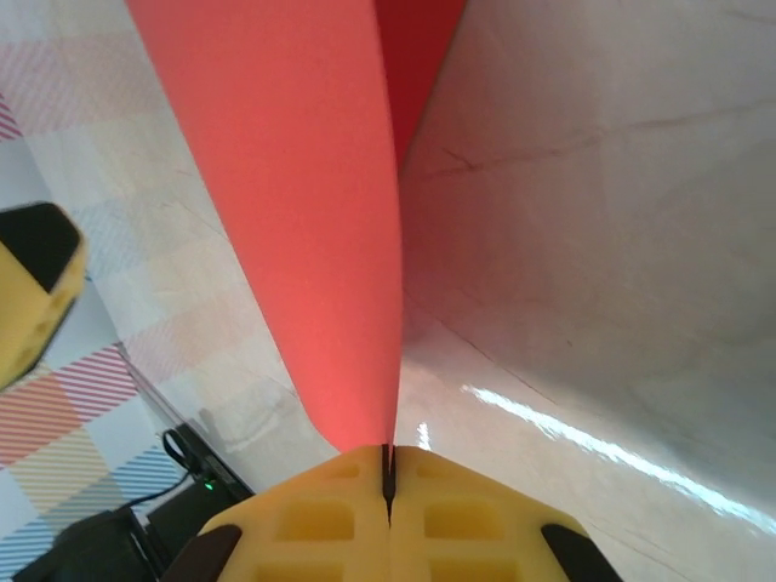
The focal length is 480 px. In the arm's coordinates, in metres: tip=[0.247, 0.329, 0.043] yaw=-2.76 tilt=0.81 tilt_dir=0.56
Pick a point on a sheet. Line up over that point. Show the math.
Sheet: pixel (304, 182)
Spot straight below the gripper: (489, 388)
Error right in the picture ≈ -0.051 m
Error up in the picture ≈ 0.040 m
Picture right, in the arm's axes = (cos(yaw), sin(yaw)) = (cos(-2.76), sin(-2.76)) = (-0.928, -0.372)
Picture up, in the arm's axes = (-sin(yaw), cos(yaw)) = (0.372, -0.928)
Move = error right × picture right + error up × picture up = -0.051 × (-0.928, -0.372) + 0.040 × (0.372, -0.928) = (0.062, -0.018) m
Goal = tip + move = (0.247, 0.329) + (0.062, -0.018) = (0.309, 0.311) m
Distance to move = √(0.062² + (-0.018)²) = 0.065 m
Lined up already (within 0.02 m)? 0.065 ≥ 0.02, so no
